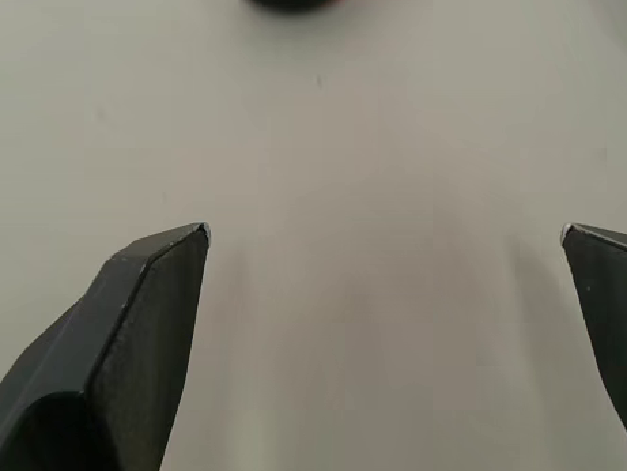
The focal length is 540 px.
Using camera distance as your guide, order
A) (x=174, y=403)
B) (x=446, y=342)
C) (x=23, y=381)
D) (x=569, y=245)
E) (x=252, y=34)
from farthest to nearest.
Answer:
(x=252, y=34)
(x=446, y=342)
(x=569, y=245)
(x=174, y=403)
(x=23, y=381)

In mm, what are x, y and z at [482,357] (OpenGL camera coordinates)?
(39, -28, -123)

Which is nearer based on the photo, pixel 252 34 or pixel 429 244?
pixel 429 244

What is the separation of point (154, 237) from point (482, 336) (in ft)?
0.252

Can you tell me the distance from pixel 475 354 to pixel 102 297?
0.086 m

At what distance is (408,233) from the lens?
0.138 m

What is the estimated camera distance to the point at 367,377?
0.123 metres

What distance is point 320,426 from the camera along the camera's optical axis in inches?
4.71

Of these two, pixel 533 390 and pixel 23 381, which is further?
pixel 533 390

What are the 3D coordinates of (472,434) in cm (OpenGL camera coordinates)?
(3.4, -4.3, -11.5)

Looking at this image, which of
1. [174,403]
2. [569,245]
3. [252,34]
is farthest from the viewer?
[252,34]

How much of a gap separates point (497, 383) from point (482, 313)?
0.016m

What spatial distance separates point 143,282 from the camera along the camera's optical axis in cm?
7.3

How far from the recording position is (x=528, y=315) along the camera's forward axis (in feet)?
0.416

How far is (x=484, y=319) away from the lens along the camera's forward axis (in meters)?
0.127

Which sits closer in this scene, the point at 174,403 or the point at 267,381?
the point at 174,403

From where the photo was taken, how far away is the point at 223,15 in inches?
6.97

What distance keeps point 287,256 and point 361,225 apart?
2.1cm

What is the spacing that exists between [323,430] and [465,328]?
0.132 ft

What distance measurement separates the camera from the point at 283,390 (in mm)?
123

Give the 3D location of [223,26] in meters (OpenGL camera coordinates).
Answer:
(-0.029, 0.068, -0.175)

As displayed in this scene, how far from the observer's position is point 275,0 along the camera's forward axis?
0.571ft

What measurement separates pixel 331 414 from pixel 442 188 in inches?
2.54
